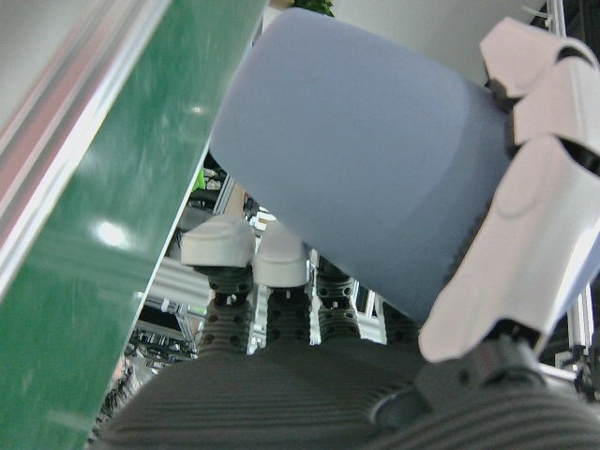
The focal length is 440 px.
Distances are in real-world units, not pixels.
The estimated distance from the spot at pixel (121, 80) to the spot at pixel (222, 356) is 29.0 cm.
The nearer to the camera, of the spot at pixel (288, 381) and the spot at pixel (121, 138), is the spot at pixel (288, 381).
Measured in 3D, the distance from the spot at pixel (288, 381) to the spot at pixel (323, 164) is 5.1 cm.
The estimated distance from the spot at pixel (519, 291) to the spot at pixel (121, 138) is 35.9 cm.
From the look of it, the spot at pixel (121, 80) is 32.7 cm from the camera.
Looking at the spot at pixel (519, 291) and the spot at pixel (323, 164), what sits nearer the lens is the spot at pixel (519, 291).
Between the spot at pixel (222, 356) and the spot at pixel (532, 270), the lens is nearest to the spot at pixel (532, 270).
